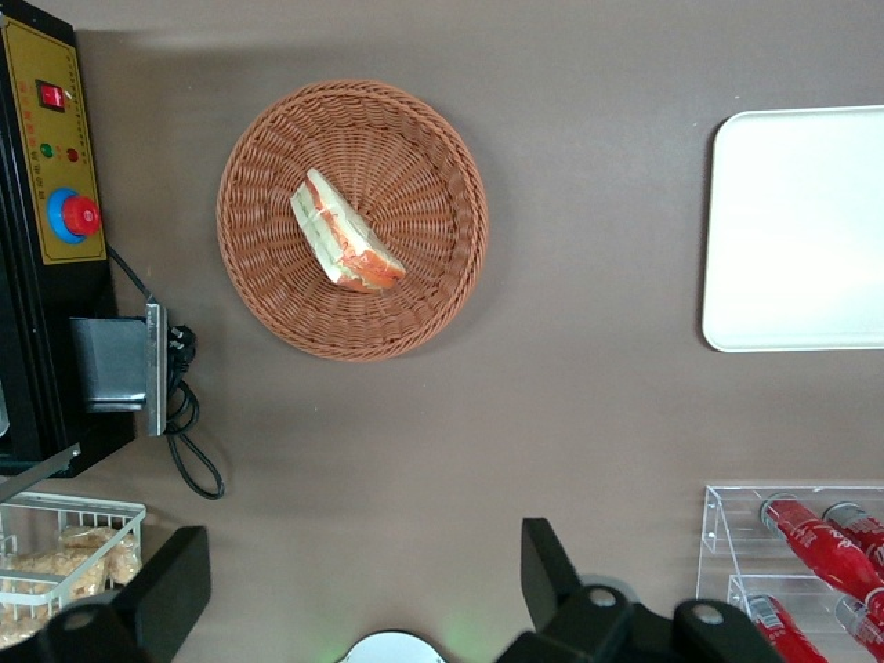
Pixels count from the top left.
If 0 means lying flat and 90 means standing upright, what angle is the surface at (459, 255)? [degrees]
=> 54 deg
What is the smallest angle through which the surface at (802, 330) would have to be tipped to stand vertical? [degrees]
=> 89 deg
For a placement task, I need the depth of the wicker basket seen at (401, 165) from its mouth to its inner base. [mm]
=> 42 mm
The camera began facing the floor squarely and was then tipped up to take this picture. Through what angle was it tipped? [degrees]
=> 12 deg
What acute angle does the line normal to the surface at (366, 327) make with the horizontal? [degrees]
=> 47 deg
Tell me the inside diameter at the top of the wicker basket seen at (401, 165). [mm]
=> 273 mm
